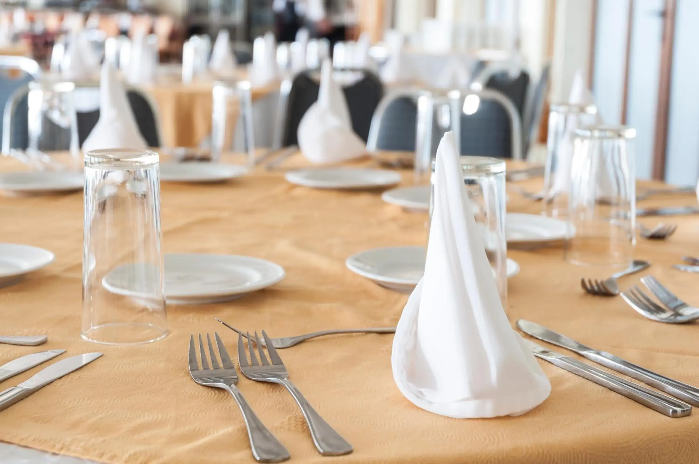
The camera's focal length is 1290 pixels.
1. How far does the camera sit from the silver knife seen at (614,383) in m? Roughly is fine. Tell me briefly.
The distance from the camera to the silver knife seen at (614,383) is 0.92 m.
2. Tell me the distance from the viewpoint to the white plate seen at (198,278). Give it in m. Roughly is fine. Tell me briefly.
The white plate seen at (198,278) sits 1.19 m from the camera.
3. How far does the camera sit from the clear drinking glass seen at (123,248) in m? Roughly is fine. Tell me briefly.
Looking through the camera, the clear drinking glass seen at (123,248) is about 1.03 m away.
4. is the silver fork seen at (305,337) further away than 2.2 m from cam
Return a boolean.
False
